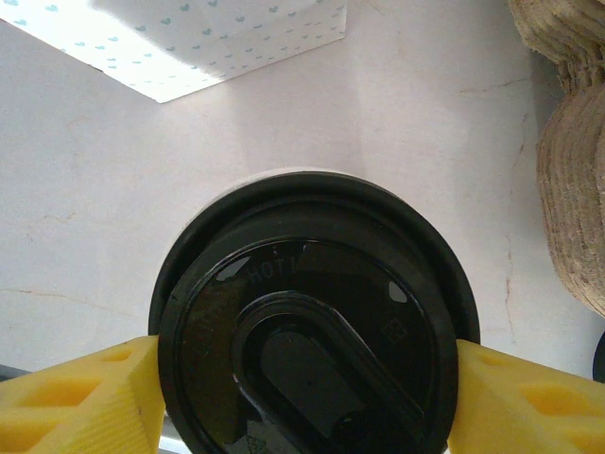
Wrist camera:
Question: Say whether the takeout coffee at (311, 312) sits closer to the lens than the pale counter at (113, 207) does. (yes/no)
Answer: Yes.

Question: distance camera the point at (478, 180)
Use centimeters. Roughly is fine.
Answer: 20

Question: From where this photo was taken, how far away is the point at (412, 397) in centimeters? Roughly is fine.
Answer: 8

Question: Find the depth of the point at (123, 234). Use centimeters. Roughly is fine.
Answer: 22

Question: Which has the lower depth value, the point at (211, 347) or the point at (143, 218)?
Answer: point at (211, 347)

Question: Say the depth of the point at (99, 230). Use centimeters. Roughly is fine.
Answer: 22

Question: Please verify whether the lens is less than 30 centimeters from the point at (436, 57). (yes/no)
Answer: Yes.

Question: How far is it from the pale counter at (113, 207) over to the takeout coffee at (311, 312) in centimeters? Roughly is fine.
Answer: 18

